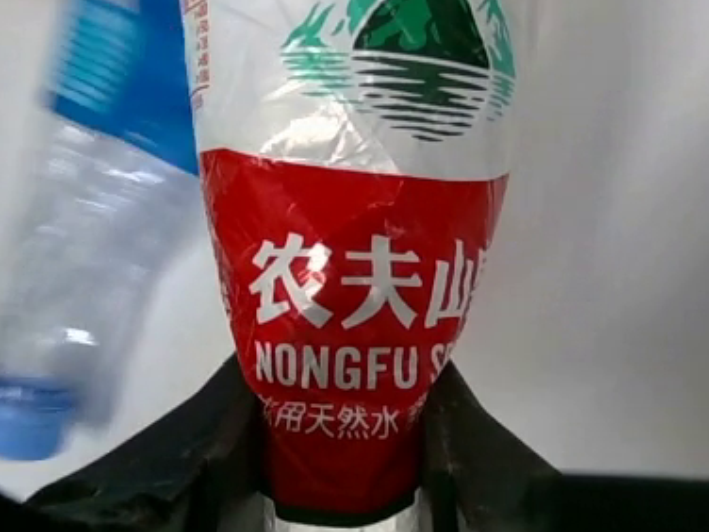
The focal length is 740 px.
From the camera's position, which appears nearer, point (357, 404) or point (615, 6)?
point (357, 404)

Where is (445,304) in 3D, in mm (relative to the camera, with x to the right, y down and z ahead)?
(13, 5, 103)

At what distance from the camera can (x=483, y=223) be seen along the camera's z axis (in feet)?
0.346

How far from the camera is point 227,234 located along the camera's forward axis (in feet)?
0.340

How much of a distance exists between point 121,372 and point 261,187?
0.620ft

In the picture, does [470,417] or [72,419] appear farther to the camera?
[72,419]

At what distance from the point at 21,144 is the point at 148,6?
0.090 meters

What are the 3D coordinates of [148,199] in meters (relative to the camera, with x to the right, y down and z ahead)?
(-0.072, -0.023, 0.263)

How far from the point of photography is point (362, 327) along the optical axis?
99 millimetres

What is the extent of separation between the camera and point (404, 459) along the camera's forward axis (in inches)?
4.25

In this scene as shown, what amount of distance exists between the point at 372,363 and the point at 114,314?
18.8cm

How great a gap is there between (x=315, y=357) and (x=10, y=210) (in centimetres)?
22.1

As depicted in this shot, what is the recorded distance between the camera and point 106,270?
268 mm

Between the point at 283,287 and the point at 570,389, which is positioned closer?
the point at 283,287

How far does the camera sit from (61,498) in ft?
0.229

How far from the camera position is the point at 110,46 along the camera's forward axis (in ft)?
0.758

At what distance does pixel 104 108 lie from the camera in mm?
230

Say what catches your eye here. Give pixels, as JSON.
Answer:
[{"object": "Nongfu water bottle", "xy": [353, 197]}]
